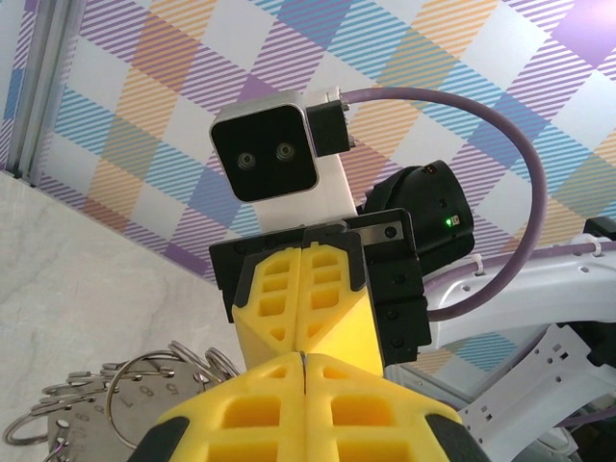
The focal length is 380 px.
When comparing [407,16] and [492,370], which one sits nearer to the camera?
[407,16]

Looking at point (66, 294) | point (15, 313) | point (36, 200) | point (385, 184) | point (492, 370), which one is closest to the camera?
point (385, 184)

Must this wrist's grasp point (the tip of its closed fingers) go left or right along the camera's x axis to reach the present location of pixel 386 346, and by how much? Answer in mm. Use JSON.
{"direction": "right", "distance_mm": 41}

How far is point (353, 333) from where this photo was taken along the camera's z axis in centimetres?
12.0

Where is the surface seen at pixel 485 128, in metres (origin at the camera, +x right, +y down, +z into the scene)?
(0.290, -0.164, 0.594)

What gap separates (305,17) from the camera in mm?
554

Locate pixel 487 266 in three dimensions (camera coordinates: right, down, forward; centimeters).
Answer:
(14.8, 2.7, 30.2)

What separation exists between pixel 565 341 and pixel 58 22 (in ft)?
2.56

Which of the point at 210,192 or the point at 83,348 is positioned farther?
the point at 210,192

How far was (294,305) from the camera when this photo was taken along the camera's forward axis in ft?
0.43

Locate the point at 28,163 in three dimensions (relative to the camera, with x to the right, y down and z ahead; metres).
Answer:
(-0.492, -0.124, 0.671)

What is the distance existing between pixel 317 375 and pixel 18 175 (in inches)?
31.57

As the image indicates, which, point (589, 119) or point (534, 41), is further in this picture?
point (589, 119)

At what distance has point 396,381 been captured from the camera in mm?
729

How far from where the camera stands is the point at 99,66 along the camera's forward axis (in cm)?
61.3

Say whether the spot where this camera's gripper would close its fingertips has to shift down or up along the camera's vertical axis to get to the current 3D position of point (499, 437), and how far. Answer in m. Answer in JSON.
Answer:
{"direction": "down", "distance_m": 0.179}

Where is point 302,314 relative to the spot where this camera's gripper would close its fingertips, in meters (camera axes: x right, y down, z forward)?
(-0.001, -0.009, 0.030)

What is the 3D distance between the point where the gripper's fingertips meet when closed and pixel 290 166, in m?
0.10

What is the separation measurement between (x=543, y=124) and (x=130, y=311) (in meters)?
0.68

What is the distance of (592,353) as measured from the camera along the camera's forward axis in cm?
33.6

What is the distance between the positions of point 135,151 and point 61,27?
0.683ft

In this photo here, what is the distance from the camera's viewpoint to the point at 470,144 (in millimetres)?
607

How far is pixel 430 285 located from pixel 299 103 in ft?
0.63

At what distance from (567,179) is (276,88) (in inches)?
19.59

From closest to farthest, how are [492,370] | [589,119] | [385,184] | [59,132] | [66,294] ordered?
1. [385,184]
2. [66,294]
3. [589,119]
4. [59,132]
5. [492,370]

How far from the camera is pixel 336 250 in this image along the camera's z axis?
0.502ft

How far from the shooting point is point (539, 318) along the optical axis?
297mm
